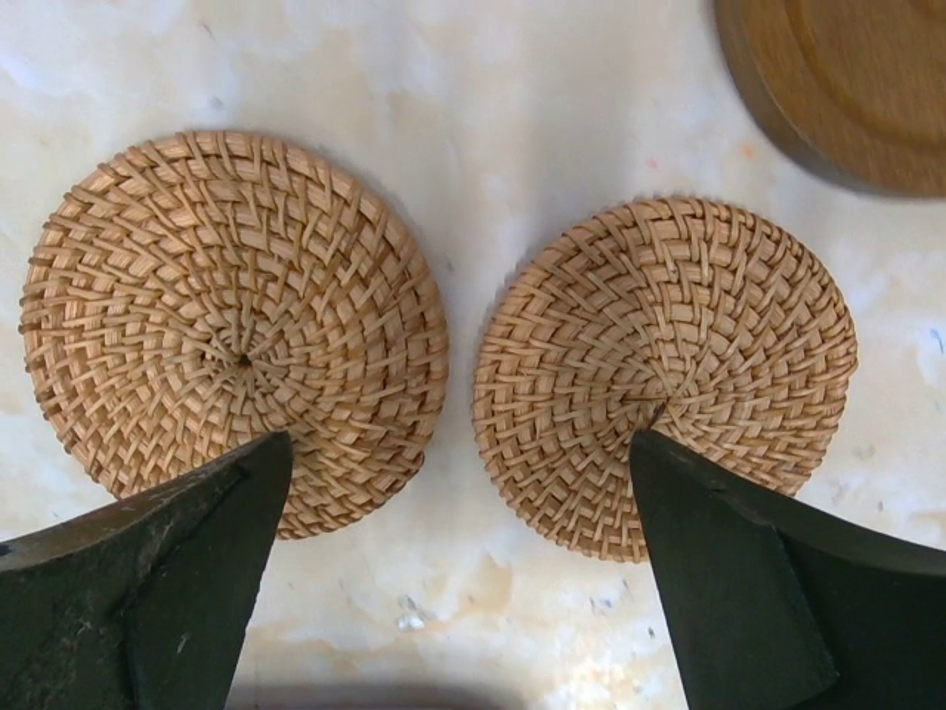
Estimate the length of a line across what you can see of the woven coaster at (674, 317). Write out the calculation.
Physical span ≈ 9.8 cm
Edges: (480, 448), (839, 291)
Span in the image = √((839 − 480)² + (448 − 291)²) = 392 px
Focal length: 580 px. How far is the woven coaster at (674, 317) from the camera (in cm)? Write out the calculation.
Depth = focal length × physical span / span in the image = 580 × 9.8 / 392 = 14.5 cm
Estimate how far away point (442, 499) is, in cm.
16.2
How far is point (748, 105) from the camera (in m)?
0.132
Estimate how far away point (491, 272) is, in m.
0.144
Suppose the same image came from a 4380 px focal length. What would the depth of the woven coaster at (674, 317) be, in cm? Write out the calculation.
Depth = focal length × physical span / span in the image = 4380 × 9.8 / 392 = 109.5 cm
